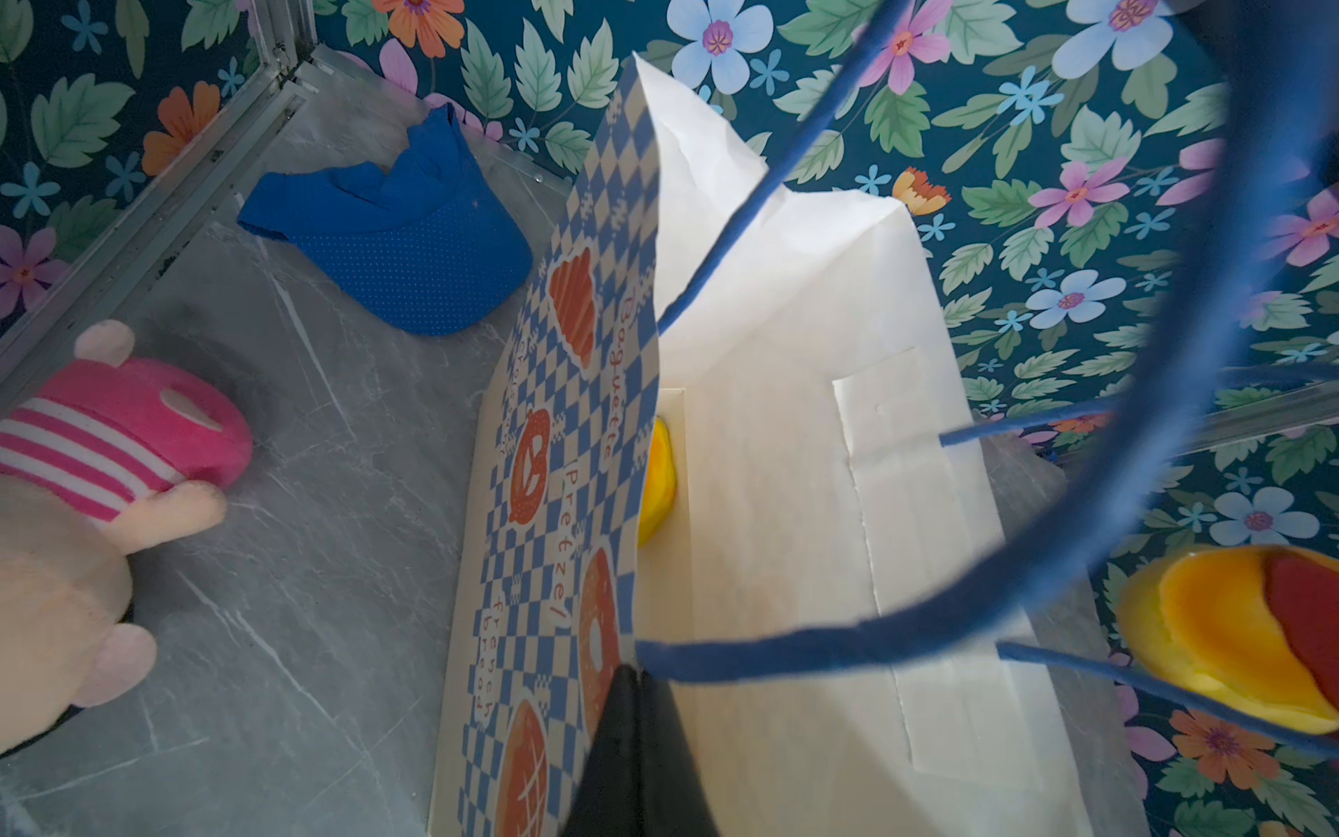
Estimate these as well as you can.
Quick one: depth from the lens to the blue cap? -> About 378 mm from the camera.
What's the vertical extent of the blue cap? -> Its top is 55 mm up.
